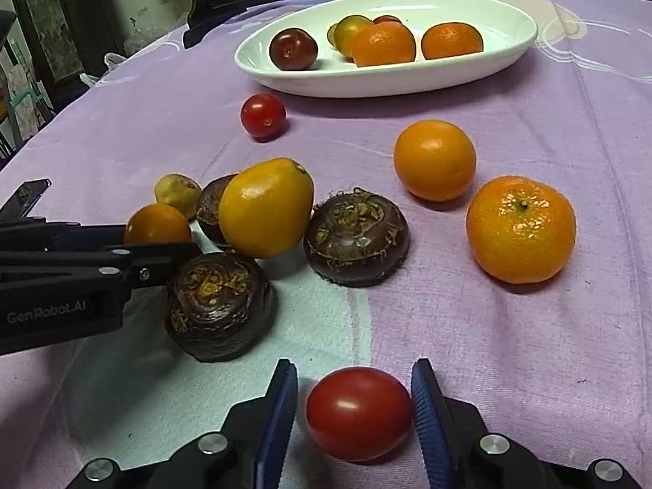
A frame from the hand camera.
The estimated distance from the white plate at [505, 27] to the red cherry tomato at [358, 408] is 0.337 meters.
The real width of the red cherry tomato at [358, 408] is roughly 0.030 meters.
The camera depth at the white plate at [505, 27] is 0.278 meters.
